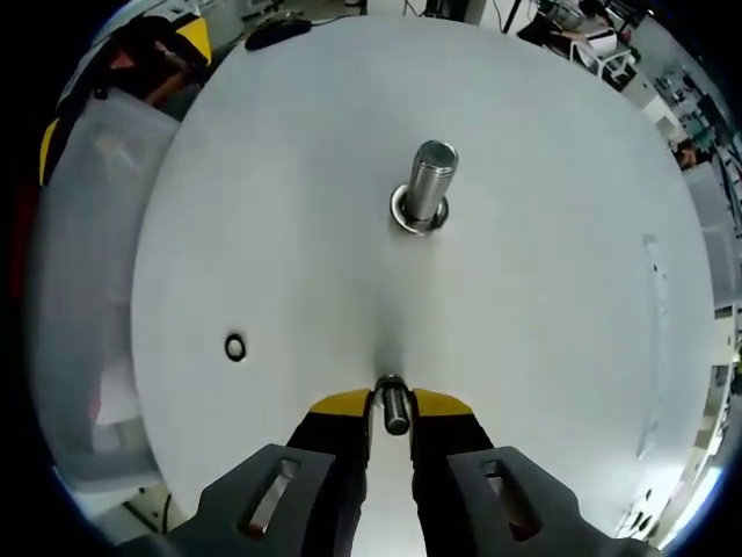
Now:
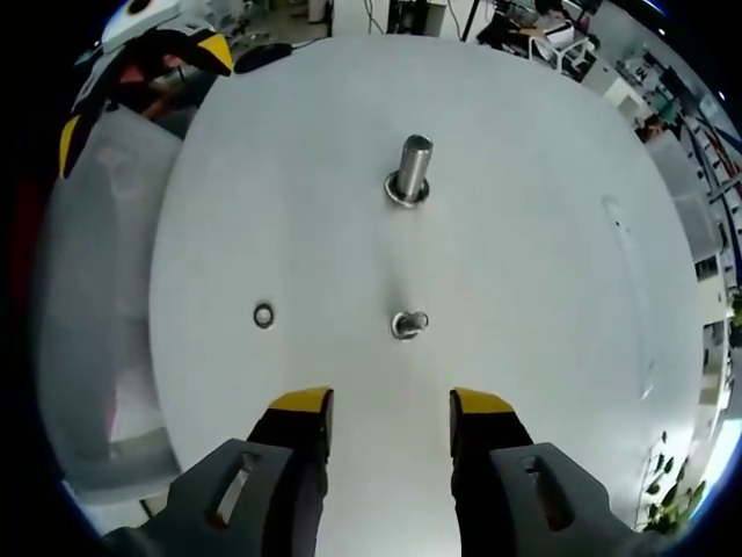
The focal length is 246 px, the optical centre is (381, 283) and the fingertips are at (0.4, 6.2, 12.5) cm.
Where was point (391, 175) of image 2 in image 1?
[399, 190]
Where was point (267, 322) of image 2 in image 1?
[238, 355]
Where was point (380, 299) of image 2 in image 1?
[374, 339]
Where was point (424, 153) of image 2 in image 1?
[445, 171]
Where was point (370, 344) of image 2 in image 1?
[357, 378]
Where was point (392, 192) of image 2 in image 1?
[399, 213]
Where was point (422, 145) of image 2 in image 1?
[443, 160]
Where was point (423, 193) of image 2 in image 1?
[439, 218]
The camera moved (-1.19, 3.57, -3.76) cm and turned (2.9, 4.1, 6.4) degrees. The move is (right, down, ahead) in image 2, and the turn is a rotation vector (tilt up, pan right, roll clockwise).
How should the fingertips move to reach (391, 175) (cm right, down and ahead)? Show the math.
In image 1: (399, 190)
Lens distortion: too large to triangulate
Depth by eye ≈ 18.6 cm
Right of the camera ≈ 0.8 cm
Down from the camera ≈ -8.7 cm
Offset = (right, down, depth) - fingertips = (0.8, -8.7, 18.6) - (0.4, 6.2, 12.5) = (0.4, -14.9, 6.1) cm
If I closed now, would that point be between the fingertips? no
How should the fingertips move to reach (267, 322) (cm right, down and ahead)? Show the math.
In image 1: (238, 355)
Lens distortion: too large to triangulate
Depth by eye ≈ 16.9 cm
Right of the camera ≈ -8.6 cm
Down from the camera ≈ 3.0 cm
Offset = (right, down, depth) - fingertips = (-8.6, 3.0, 16.9) - (0.4, 6.2, 12.5) = (-9.0, -3.2, 4.4) cm
If I closed now, would that point be between the fingertips? no
